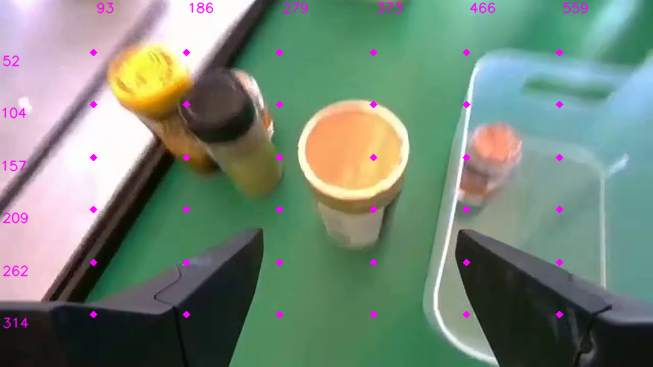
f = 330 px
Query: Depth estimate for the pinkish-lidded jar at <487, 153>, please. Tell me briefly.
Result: Roughly 0.223 meters from the viewpoint.
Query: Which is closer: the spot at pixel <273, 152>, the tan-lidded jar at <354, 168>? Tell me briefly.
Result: The tan-lidded jar at <354, 168>.
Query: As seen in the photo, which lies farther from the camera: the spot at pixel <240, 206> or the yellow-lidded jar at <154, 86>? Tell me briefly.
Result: It's the spot at pixel <240, 206>.
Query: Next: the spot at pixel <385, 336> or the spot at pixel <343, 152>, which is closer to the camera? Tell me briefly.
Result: The spot at pixel <343, 152> is closer to the camera.
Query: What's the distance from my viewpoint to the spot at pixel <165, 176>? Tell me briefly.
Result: 0.306 meters.
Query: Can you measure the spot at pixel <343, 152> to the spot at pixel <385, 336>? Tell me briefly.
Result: Roughly 0.141 meters in a straight line.
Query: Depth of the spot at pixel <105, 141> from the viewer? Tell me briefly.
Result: Depth: 0.349 meters.
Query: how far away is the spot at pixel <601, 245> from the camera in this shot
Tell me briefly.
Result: 0.248 meters or so.
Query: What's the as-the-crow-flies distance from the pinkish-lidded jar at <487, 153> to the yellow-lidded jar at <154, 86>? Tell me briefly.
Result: 0.222 meters
